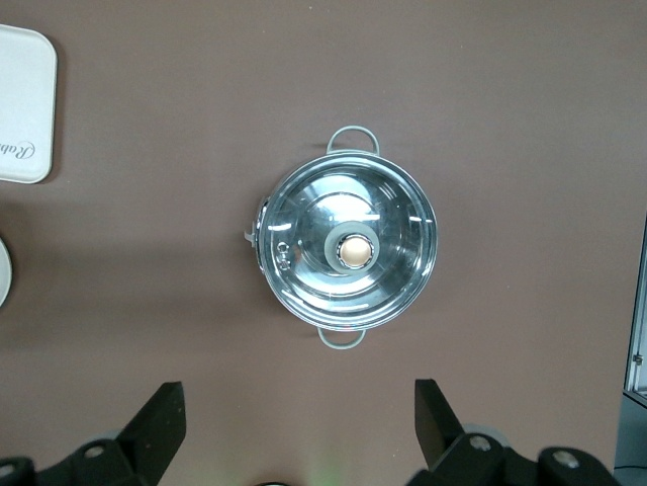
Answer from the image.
The distance of the surface at (477, 223) from the surface at (281, 322) is about 14.7 inches.
The distance from the camera to the surface at (281, 322) is 26.1 inches.
The surface at (486, 386) and the surface at (165, 56) are 30.5 inches apart.
The z-distance from the camera to the surface at (486, 386) is 27.9 inches.
From the lens, the surface at (464, 83) is about 24.9 inches away.
Relative to the camera, the surface at (477, 223) sits at a depth of 26.2 inches.
The depth of the surface at (272, 381) is 26.6 inches.
